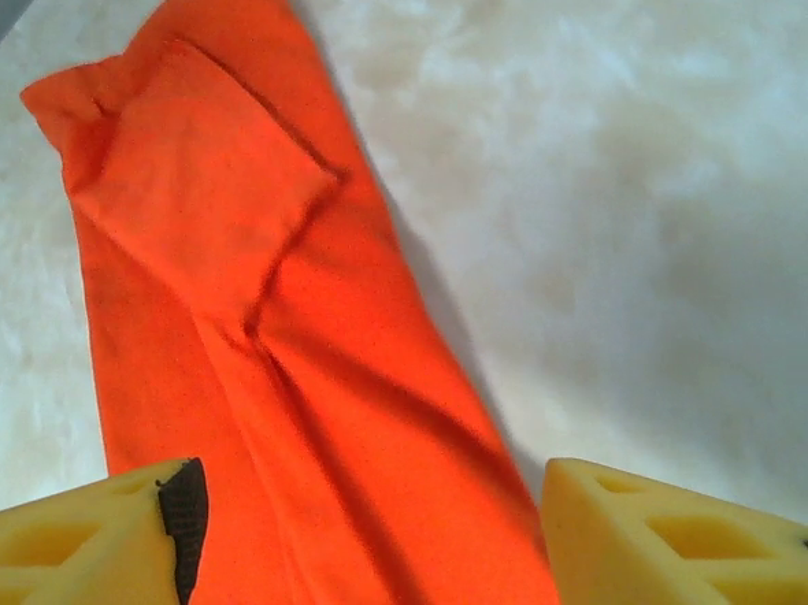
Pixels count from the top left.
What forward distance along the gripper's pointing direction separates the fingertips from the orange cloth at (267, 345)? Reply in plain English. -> The remaining forward travel before the fingers are even with the orange cloth is 0.123 meters.
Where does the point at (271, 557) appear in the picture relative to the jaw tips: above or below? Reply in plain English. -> In the picture, the point at (271, 557) is below the jaw tips.
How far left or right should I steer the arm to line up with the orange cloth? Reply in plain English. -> In the left-right direction, the orange cloth is displaced from the claw by 0.043 meters to the left.
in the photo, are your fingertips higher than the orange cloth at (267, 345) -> No.
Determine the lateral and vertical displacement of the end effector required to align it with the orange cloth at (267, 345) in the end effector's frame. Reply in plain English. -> To center the orange cloth at (267, 345) on the tool axis, the gripper moves 0.043 meters to the left and 0.050 meters down.
